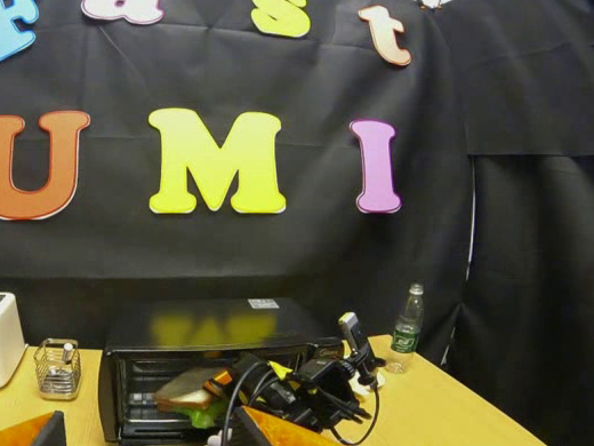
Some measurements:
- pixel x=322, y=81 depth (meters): 0.934
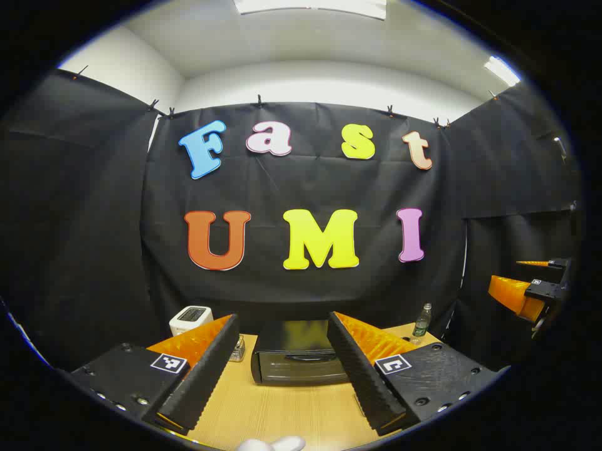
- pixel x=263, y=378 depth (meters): 0.369
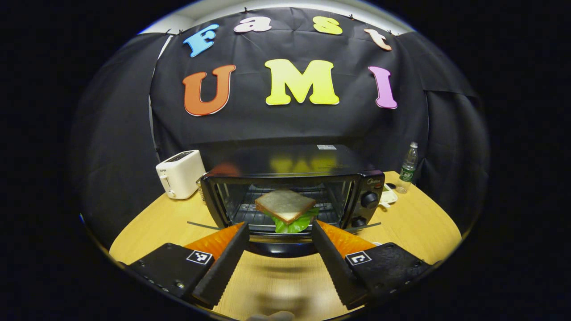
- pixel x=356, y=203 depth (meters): 0.219
